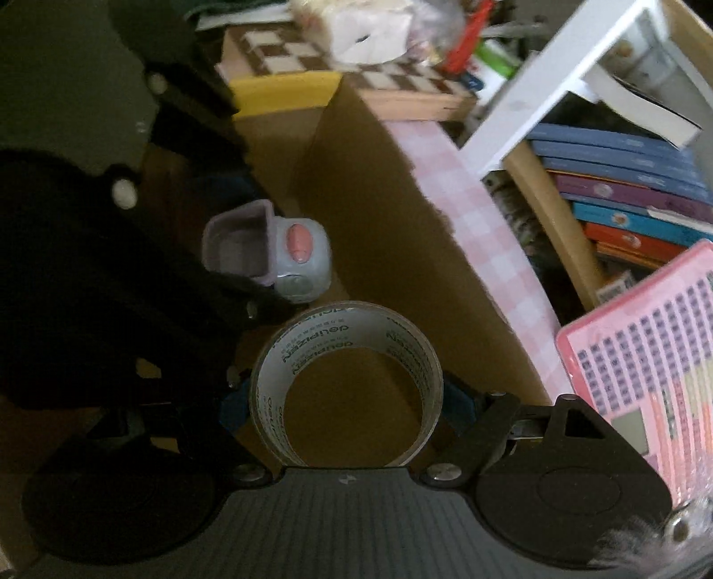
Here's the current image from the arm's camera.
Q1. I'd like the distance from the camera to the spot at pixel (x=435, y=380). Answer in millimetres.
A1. It's 117 mm away.

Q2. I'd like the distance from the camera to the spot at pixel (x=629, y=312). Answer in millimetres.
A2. It's 239 mm away.

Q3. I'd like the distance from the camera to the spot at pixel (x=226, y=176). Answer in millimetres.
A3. It's 123 mm away.

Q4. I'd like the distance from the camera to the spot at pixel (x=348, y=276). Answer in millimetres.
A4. It's 224 mm away.

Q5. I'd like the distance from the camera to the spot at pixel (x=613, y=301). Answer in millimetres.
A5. It's 251 mm away.

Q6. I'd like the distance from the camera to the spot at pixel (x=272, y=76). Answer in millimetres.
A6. It's 137 mm away.

